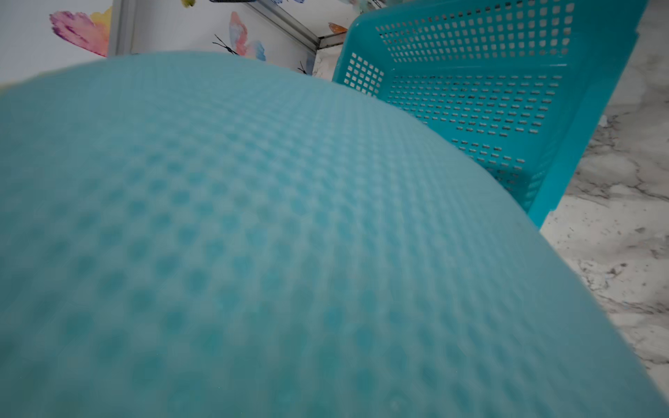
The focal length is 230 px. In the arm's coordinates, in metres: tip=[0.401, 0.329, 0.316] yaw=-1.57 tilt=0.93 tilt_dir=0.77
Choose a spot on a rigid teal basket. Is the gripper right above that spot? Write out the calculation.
Rigid teal basket: at (505, 74)
Going straight down, the gripper lands at: (494, 275)
Offset right in the picture ≈ 0.036 m
Offset up in the picture ≈ 0.257 m
Picture right, in the arm's axes = (cos(yaw), sin(yaw)) = (cos(-1.57), sin(-1.57)) = (0.001, -1.000)
Picture up, in the arm's axes = (-sin(yaw), cos(yaw)) = (1.000, 0.001)
Move = offset right * picture right + offset up * picture up = 0.036 * (0.001, -1.000) + 0.257 * (1.000, 0.001) = (0.257, -0.036) m
Target = tip + move = (0.401, 0.329) + (0.257, -0.036) = (0.658, 0.293) m
Distance to move = sqrt(0.257^2 + (-0.036)^2) = 0.260 m
Lined up (within 0.02 m)? 0.260 >= 0.02, so no
